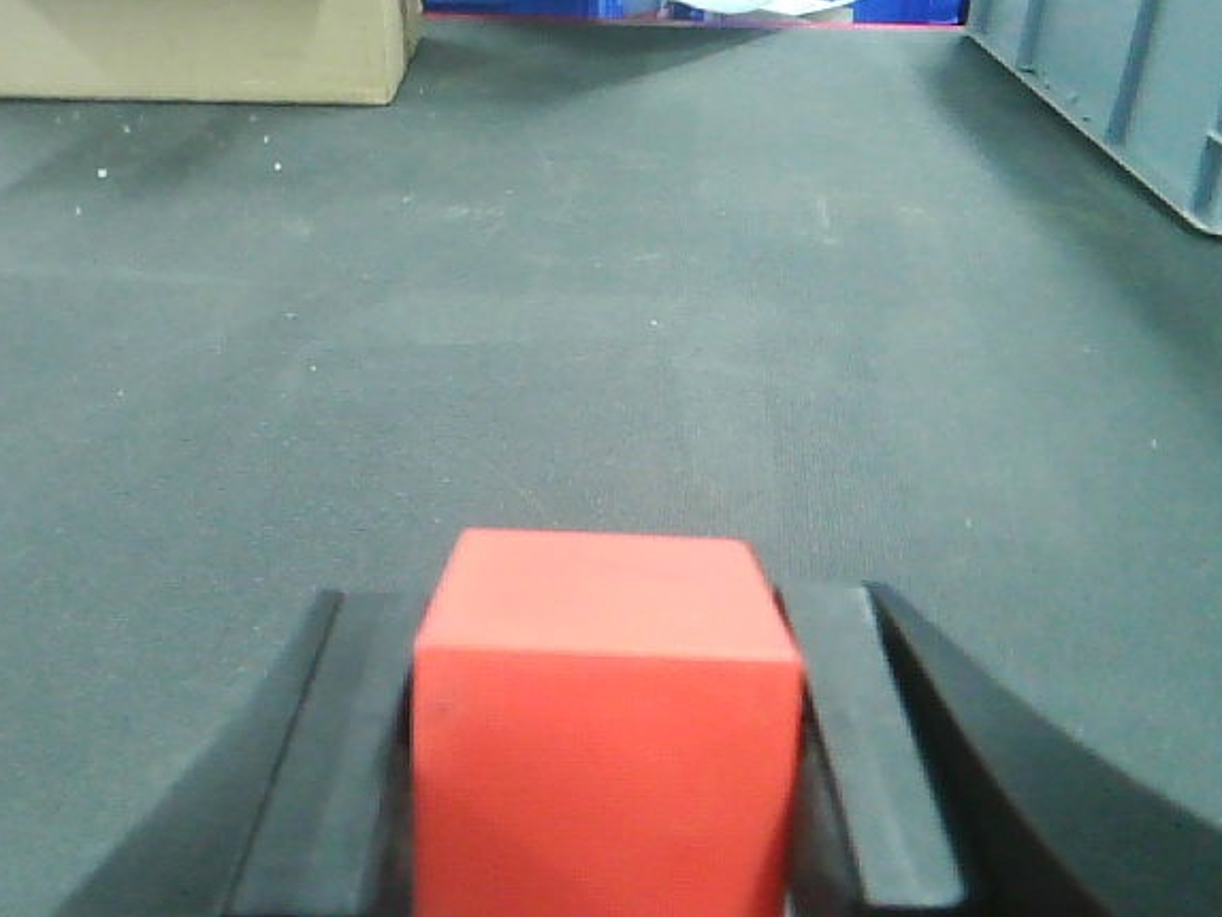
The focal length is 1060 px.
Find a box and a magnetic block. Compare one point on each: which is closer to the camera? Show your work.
Box: at (165, 3), depth ≈ 97.2 cm
Magnetic block: at (608, 713), depth ≈ 8.8 cm
Comparison: 8.8 < 97.2
Closer to the camera: magnetic block
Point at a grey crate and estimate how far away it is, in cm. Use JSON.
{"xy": [1144, 43], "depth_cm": 81.8}
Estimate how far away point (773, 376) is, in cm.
60.9
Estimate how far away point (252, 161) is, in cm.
90.1
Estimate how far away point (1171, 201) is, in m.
0.778
